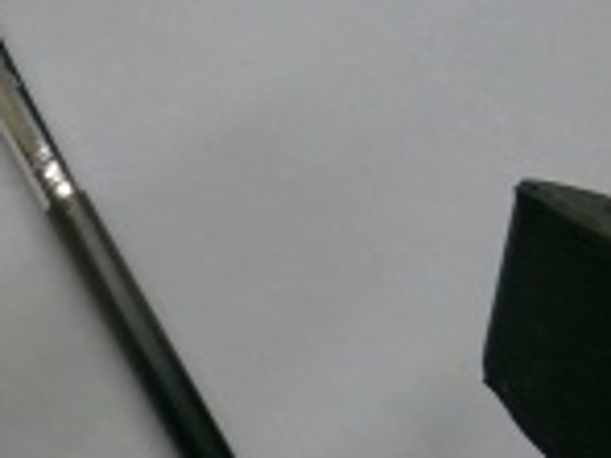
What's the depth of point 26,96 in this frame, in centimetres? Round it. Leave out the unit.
15
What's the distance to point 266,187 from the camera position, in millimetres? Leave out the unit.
159
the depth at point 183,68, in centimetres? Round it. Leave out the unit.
16
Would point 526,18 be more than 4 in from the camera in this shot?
Yes
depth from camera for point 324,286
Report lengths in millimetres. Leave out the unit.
156
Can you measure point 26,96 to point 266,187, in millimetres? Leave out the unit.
44
